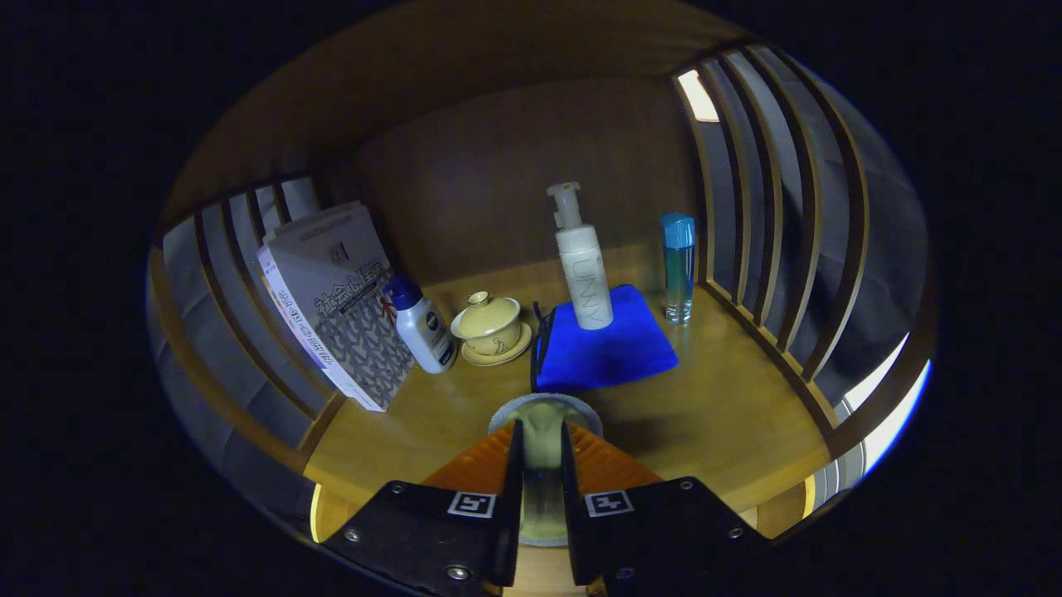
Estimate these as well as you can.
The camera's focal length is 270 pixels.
**Question:** Can you tell me which is farther away, the saucer or the wooden countertop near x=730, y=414?
**Answer:** the saucer

**Question:** From this vantage point, how far off is the blue cap?
**Answer:** about 265 millimeters

**Question:** Before the grasp: does the white pump bottle fit within a 70 millimeters grip aperture?
**Answer:** yes

**Question:** What distance separates the wooden back panel from the camera?
**Answer:** about 295 millimeters

**Question:** what is distance between the book near x=340, y=307 and the folded blue cloth near x=610, y=352
**Answer:** about 289 millimeters

